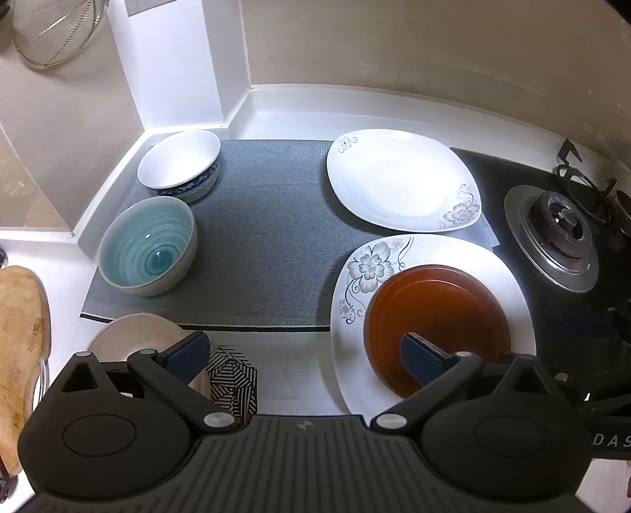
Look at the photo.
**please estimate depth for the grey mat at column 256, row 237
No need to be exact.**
about 33 cm

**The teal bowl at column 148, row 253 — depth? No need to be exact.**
about 31 cm

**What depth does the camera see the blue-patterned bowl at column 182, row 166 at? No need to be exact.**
about 35 cm

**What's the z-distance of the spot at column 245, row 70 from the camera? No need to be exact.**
about 42 cm

